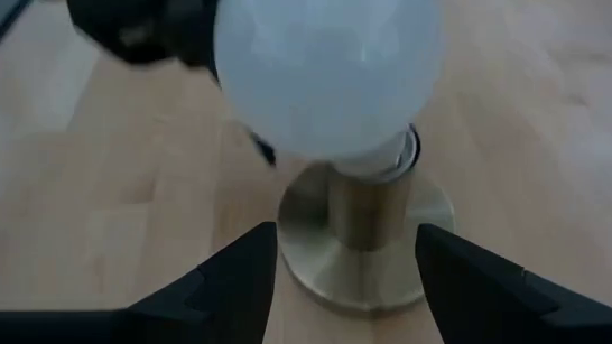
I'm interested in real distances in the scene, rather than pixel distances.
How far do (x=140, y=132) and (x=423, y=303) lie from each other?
0.749ft

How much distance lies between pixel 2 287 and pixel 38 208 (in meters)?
0.053

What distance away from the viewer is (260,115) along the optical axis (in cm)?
9.6

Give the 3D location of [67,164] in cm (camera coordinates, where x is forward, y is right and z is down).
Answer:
(26.4, -17.2, -0.6)

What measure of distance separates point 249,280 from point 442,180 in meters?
0.177

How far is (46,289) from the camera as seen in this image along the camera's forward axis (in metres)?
0.206

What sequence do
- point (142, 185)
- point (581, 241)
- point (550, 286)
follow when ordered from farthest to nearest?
point (142, 185)
point (581, 241)
point (550, 286)

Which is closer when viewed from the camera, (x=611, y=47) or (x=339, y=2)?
(x=339, y=2)

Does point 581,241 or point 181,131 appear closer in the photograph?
point 581,241

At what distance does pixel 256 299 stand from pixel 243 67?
0.056 metres

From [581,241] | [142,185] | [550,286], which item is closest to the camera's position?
[550,286]

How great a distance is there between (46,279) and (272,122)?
19.6 centimetres

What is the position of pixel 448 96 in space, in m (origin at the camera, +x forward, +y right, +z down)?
(0.269, 0.106, -0.056)

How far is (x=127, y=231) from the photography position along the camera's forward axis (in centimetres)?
22.4

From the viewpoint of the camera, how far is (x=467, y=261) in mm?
80

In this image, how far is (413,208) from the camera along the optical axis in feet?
0.686

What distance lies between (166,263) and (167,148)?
9.2cm

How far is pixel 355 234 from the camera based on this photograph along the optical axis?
7.18 inches

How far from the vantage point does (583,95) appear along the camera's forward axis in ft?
0.843

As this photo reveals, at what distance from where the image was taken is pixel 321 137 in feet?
0.314

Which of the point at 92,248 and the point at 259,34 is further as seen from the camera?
the point at 92,248

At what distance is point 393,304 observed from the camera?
17.5cm

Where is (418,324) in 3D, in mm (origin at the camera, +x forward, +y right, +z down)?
(175, 54, 74)
